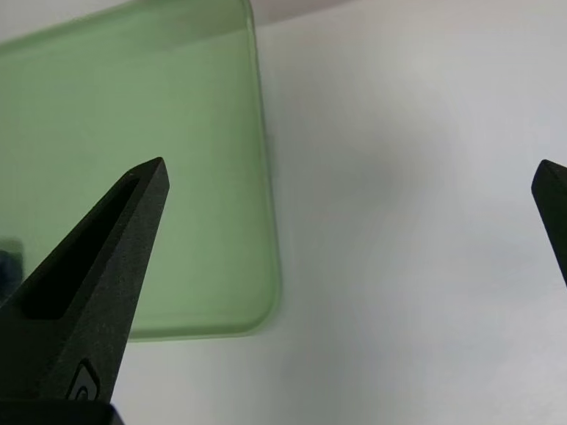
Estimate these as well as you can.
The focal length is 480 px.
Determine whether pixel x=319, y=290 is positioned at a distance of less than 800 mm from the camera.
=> yes
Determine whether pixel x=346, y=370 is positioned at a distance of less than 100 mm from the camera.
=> no
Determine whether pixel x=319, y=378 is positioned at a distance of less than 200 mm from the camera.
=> no
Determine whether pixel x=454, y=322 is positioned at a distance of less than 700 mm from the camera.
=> yes
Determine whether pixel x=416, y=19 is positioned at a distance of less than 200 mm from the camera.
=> no
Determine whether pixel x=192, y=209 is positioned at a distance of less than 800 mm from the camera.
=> yes
